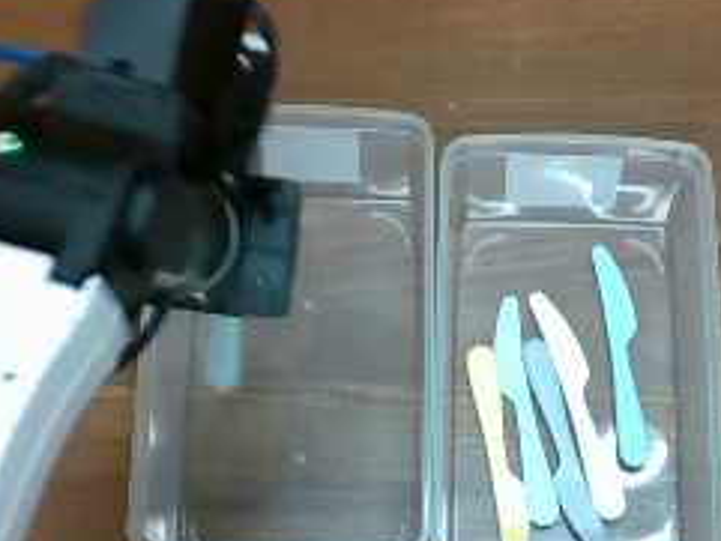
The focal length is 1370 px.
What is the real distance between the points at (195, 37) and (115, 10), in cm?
3.2
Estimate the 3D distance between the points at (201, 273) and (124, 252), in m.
0.129
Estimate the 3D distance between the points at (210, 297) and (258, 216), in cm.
4.4
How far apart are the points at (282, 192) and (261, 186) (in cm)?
1.0
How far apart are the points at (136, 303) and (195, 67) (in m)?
0.107
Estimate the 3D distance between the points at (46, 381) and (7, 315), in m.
0.024
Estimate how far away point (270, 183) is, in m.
0.639
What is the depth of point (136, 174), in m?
0.462
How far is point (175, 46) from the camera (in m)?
0.515
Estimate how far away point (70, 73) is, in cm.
51.8
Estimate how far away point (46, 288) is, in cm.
44.5
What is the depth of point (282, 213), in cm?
64.0
